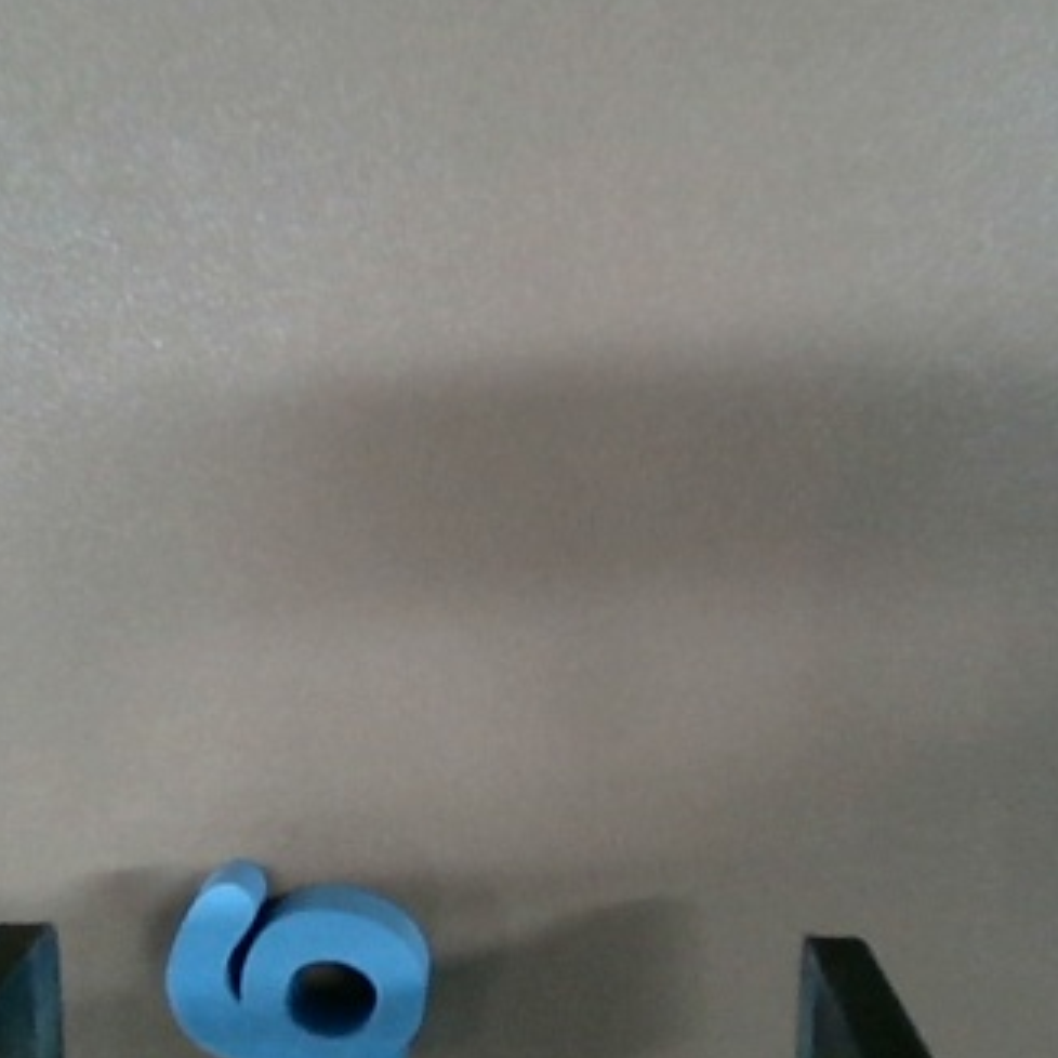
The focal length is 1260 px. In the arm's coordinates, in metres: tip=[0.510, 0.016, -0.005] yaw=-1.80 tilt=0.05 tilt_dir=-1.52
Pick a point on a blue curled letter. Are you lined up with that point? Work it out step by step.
Blue curled letter: at (300, 984)
Spot straight below the gripper: (430, 995)
Error right in the picture ≈ -0.018 m
Error up in the picture ≈ 0.001 m
Picture right, in the arm's axes = (cos(yaw), sin(yaw)) = (cos(-1.80), sin(-1.80)) = (-0.227, -0.974)
Picture up, in the arm's axes = (-sin(yaw), cos(yaw)) = (0.974, -0.227)
Move = error right * picture right + error up * picture up = -0.018 * (-0.227, -0.974) + 0.001 * (0.974, -0.227) = (0.005, 0.017) m
Target = tip + move = (0.510, 0.016) + (0.005, 0.017) = (0.515, 0.033) m
Distance to move = sqrt(0.005^2 + 0.017^2) = 0.018 m
Lined up (within 0.02 m)? 0.018 < 0.02, so yes
